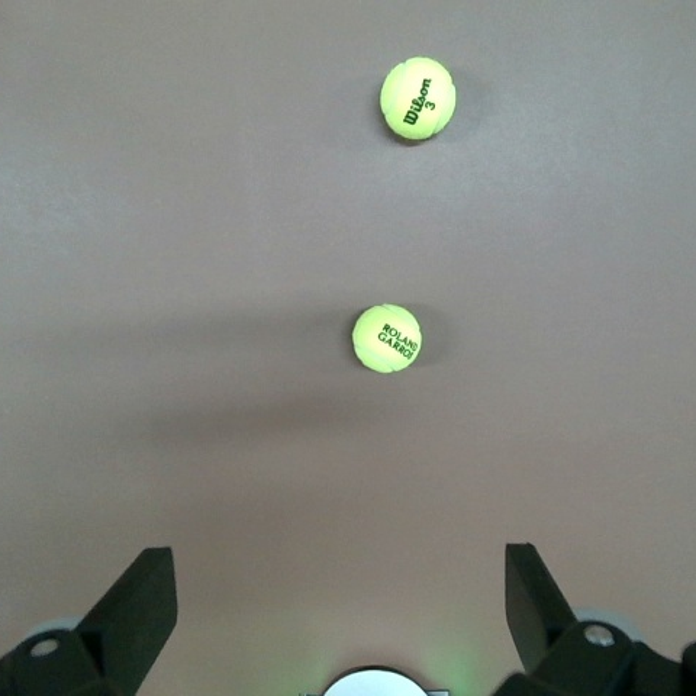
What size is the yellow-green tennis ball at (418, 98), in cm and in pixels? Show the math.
Physical size ≈ 6.5 cm
Edge pixels: (400, 63), (435, 132)
Apparent size = √((435 − 400)² + (132 − 63)²) = 77 px
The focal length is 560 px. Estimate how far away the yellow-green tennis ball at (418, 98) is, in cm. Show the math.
Depth = focal length × physical size ÷ apparent size = 560 × 6.5 ÷ 77 = 47.3 cm
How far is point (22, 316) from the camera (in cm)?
60.0
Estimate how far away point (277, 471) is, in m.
0.64
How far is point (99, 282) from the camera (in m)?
0.59
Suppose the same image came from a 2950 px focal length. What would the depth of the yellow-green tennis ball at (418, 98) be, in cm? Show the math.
Depth = focal length × physical size ÷ apparent size = 2950 × 6.5 ÷ 77 = 249.0 cm
